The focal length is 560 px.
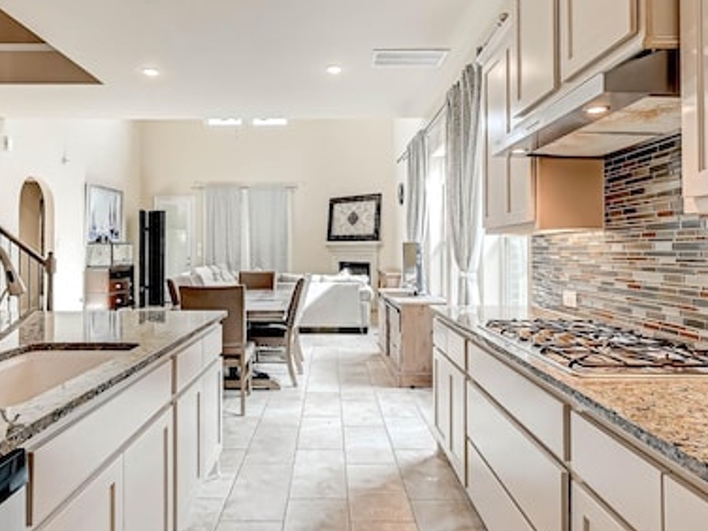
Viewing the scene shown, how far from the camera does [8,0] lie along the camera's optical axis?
122 inches

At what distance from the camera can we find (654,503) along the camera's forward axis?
1.09 m

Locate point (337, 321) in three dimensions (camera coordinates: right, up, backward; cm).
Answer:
(-25, -79, -807)

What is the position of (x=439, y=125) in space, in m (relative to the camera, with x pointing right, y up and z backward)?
(0.80, 1.34, -5.33)

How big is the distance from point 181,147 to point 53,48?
657cm

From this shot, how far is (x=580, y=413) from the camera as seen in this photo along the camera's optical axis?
1.40m

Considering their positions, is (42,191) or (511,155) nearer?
(511,155)

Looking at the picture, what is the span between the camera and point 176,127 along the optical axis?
10.7 meters

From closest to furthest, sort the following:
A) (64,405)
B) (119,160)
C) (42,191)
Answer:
(64,405)
(42,191)
(119,160)

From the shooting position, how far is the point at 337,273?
33.5ft

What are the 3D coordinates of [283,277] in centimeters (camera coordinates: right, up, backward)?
(-118, -19, -917)

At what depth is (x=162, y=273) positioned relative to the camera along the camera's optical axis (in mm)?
10426

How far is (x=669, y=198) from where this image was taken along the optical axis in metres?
2.07

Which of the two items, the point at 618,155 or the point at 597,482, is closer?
the point at 597,482

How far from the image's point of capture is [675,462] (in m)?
1.00

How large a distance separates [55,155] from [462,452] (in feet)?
22.0

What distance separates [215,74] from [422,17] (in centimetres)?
182

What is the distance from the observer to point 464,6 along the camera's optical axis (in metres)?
3.29

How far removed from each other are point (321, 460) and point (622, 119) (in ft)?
7.94

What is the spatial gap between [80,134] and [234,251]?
354 cm

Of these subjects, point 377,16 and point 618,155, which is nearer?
point 618,155

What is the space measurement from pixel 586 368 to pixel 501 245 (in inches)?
113

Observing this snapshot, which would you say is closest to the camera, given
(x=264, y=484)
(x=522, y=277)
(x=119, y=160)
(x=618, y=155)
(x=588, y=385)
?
(x=588, y=385)
